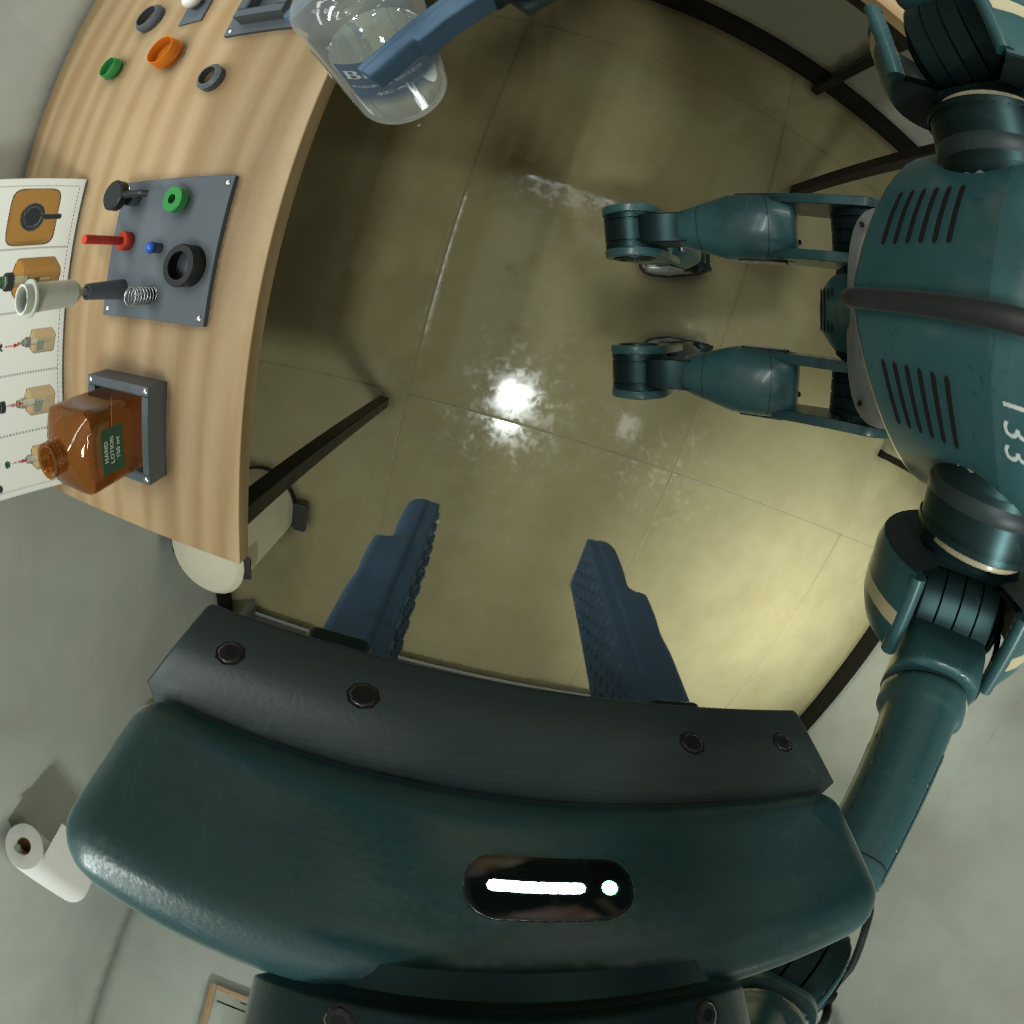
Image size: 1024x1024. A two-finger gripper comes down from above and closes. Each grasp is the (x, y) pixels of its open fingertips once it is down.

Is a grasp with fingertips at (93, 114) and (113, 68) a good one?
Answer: No

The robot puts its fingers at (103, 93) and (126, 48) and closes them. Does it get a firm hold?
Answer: Yes

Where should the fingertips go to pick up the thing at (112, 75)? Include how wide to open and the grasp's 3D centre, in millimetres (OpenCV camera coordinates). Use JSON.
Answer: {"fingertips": [[104, 86], [126, 53]], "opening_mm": 52, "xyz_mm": [-502, -559, 175]}

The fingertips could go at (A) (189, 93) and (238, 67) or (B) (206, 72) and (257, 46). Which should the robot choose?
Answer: A

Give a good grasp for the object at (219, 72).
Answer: [[196, 97], [229, 60]]

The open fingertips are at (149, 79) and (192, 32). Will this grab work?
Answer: Yes

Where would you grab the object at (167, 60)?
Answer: [[151, 76], [190, 44]]

